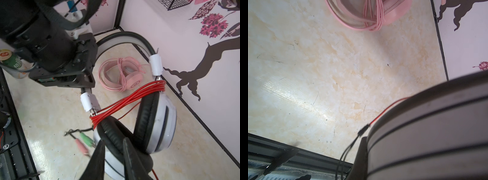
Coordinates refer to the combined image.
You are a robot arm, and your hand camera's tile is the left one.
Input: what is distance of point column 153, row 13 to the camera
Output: 56.2 cm.
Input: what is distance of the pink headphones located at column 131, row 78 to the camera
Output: 48.2 cm.
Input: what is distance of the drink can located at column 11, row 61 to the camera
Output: 36.0 cm.
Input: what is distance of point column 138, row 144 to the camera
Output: 15.0 cm.
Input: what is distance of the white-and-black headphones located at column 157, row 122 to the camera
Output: 14.2 cm.
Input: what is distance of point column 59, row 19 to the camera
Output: 10.2 cm.
